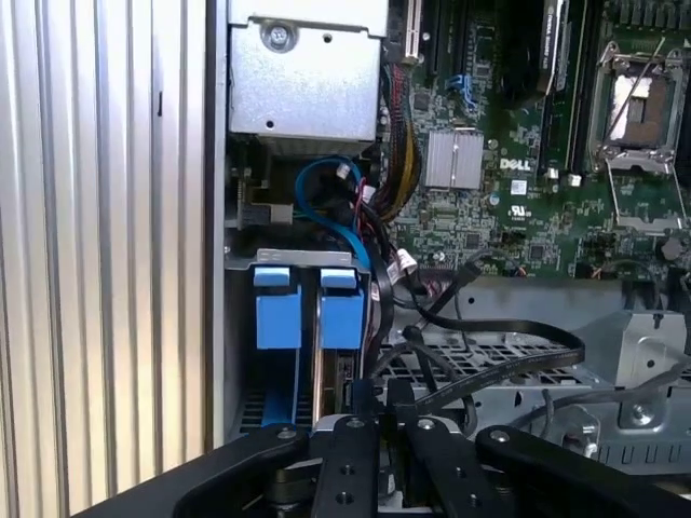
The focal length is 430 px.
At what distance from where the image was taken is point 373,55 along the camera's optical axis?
0.592 feet

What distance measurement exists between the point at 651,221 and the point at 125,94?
42.1cm

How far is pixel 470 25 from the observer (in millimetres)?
322

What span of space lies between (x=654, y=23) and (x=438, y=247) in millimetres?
247

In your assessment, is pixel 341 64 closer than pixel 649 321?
Yes

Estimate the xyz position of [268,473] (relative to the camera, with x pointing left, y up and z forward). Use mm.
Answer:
(18, -49, 100)

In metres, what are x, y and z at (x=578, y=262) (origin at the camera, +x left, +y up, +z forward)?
(-0.198, 0.001, 0.362)

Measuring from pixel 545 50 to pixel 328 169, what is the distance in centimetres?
15.3

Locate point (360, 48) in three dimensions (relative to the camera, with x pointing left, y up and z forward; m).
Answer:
(-0.006, 0.091, 0.179)

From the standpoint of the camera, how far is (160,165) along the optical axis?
1.092ft

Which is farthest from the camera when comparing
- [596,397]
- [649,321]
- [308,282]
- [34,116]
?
[34,116]

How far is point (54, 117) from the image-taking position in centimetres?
31.7

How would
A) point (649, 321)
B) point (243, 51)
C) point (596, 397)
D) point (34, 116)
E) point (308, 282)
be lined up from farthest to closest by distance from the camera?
point (34, 116) > point (649, 321) > point (596, 397) > point (308, 282) > point (243, 51)

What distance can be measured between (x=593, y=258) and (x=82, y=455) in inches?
18.38

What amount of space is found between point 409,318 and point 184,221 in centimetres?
20.0

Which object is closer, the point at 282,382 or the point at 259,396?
the point at 259,396

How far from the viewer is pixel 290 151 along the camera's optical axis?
230 mm

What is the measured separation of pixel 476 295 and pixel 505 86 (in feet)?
0.554

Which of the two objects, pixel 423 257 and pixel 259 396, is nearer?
pixel 259 396

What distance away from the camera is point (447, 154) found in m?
0.327

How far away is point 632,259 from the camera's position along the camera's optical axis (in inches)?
14.51

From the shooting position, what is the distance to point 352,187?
254mm

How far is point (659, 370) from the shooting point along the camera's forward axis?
0.293 m
